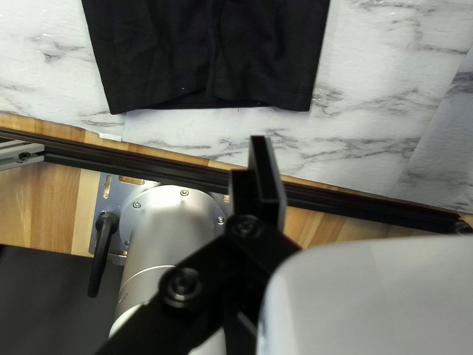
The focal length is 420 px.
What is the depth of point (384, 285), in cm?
7.1
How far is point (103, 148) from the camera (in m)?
0.44
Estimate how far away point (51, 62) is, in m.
0.39
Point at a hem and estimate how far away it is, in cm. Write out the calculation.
Location: (205, 97)
Endpoints: (110, 93), (312, 90)
Span in the image = √((312 - 110)² + (93 - 90)²) = 202 px
Actual span ≈ 19.4 cm
Depth = focal length × actual span / span in the image = 420 × 19.4 / 202 = 40.3 cm
